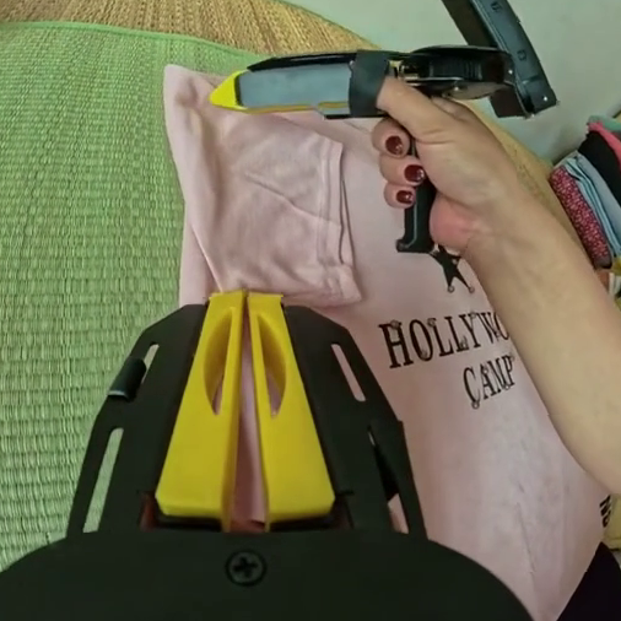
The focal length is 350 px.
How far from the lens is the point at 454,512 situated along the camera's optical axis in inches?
12.12

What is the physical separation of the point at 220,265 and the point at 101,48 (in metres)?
0.345

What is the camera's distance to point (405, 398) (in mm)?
325

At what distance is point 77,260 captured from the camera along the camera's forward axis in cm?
21.3

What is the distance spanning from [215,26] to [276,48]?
114 millimetres

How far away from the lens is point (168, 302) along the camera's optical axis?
0.793ft

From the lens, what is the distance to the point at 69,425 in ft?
0.569

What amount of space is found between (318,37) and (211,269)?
671 mm

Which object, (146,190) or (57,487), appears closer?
(57,487)

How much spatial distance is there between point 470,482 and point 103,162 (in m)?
0.486

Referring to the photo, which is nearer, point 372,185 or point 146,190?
point 146,190

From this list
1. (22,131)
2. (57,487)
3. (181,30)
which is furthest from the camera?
(181,30)

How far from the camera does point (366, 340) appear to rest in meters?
0.326

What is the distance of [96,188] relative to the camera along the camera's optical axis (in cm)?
24.1

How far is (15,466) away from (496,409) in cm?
48.3

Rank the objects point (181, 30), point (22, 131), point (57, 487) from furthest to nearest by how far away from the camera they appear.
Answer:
point (181, 30) → point (22, 131) → point (57, 487)

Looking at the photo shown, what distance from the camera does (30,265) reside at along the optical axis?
7.53 inches

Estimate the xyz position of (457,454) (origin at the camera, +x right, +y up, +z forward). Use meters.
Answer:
(0.160, -0.149, 0.336)

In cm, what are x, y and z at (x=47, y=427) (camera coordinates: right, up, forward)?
(-15.9, -7.5, 16.4)

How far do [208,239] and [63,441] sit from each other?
187 mm

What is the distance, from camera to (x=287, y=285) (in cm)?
29.9

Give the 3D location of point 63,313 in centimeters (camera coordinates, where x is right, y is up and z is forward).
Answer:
(-16.7, -0.2, 19.5)

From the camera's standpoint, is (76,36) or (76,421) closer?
(76,421)
